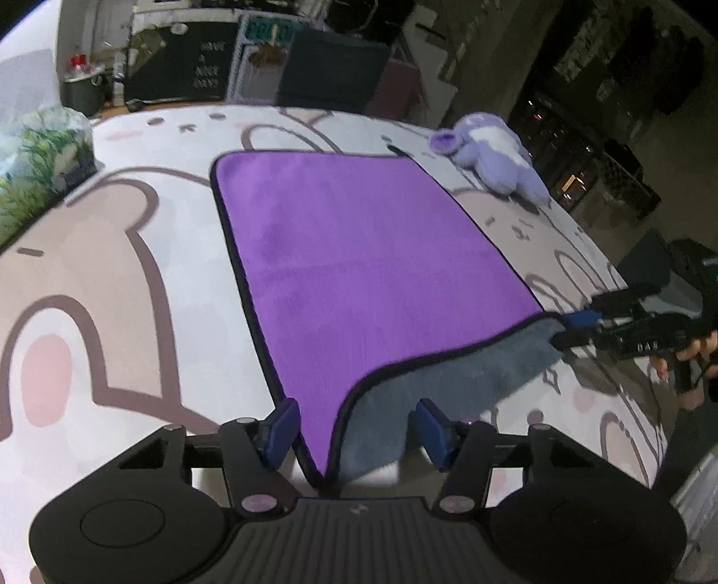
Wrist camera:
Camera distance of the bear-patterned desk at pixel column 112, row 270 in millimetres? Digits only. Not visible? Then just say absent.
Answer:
192
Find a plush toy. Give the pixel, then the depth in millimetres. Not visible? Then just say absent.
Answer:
column 492, row 157, 460 millimetres
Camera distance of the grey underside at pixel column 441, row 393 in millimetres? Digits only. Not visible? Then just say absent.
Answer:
197
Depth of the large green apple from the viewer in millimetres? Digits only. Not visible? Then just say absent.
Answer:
absent
